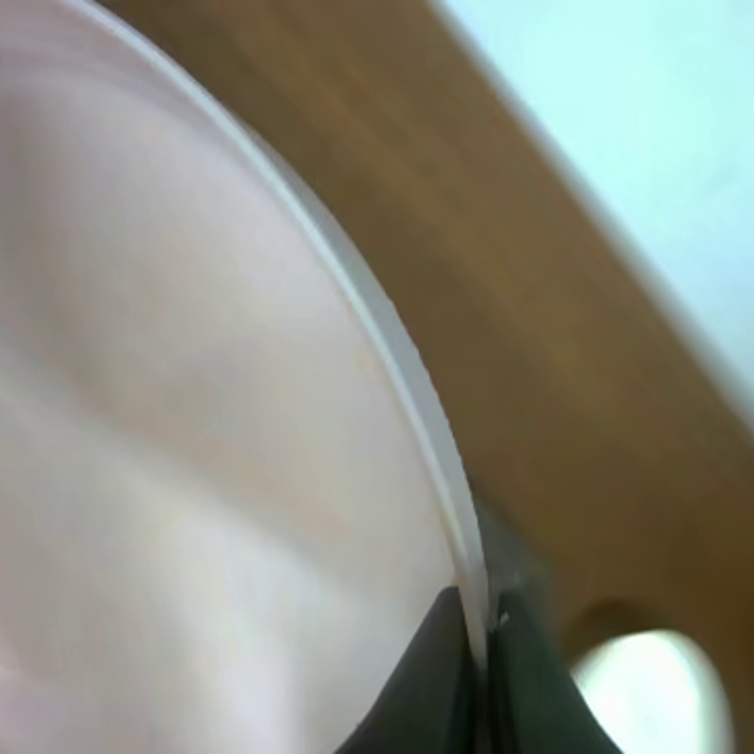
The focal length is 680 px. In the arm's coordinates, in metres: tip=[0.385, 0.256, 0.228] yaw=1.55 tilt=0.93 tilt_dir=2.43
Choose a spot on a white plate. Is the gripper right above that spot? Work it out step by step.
White plate: pixel (132, 422)
Where the gripper would land: (402, 612)
Offset right in the picture ≈ -0.035 m
Offset up in the picture ≈ 0.031 m
Picture right, in the arm's axes = (cos(yaw), sin(yaw)) = (cos(1.55), sin(1.55)) = (0.021, 1.000)
Picture up, in the arm's axes = (-sin(yaw), cos(yaw)) = (-1.000, 0.021)
Move = offset right × picture right + offset up × picture up = -0.035 × (0.021, 1.000) + 0.031 × (-1.000, 0.021) = (-0.032, -0.034) m
Target = tip + move = (0.385, 0.256) + (-0.032, -0.034) = (0.353, 0.222) m
Distance to move = √((-0.032)² + (-0.034)²) = 0.047 m
Lined up (within 0.02 m)? 0.047 ≥ 0.02, so no
